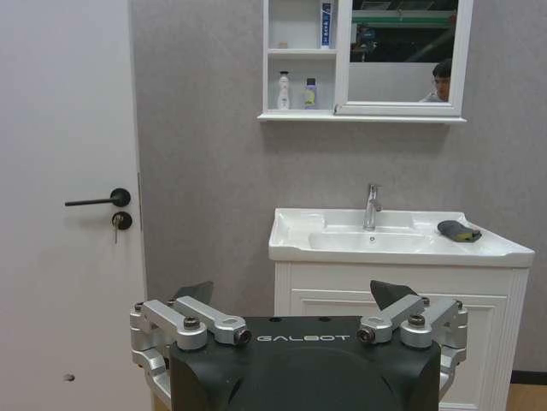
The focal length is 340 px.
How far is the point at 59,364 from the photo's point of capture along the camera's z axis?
3.307 feet

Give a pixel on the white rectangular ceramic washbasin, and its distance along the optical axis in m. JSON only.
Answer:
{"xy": [393, 244], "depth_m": 1.359}

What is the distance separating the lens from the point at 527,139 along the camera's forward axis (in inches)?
54.79

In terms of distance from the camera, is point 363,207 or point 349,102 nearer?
point 349,102

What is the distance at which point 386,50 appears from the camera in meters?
1.277

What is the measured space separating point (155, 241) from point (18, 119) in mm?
790

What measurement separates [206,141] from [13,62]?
714mm

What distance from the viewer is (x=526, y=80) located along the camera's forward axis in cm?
134.8

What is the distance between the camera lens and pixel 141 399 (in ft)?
3.438

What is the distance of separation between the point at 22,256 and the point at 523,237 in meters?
1.880

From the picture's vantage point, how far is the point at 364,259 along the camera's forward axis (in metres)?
1.021

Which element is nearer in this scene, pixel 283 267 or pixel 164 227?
pixel 283 267

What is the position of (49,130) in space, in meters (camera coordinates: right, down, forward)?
(-0.597, -0.211, 0.881)

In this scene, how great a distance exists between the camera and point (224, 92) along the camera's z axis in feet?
4.621

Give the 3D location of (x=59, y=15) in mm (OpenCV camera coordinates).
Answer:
(-541, -488, 836)

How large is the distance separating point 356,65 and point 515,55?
652 mm

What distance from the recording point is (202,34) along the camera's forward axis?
1.369m

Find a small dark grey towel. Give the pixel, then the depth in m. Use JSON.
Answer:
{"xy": [459, 229], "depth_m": 1.268}

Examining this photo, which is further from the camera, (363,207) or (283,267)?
(363,207)
